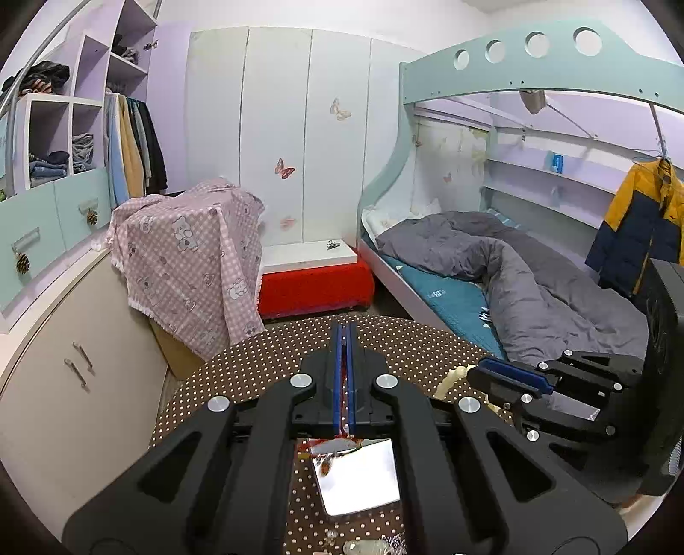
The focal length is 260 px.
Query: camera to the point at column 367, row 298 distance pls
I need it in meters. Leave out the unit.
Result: 1.633
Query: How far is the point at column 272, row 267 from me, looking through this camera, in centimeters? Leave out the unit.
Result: 142.5
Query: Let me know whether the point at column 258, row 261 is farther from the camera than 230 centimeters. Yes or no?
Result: no
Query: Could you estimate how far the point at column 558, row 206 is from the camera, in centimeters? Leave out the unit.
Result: 127.0
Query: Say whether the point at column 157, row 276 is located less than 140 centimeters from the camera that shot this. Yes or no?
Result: yes
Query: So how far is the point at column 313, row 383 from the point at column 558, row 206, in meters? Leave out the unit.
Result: 1.901
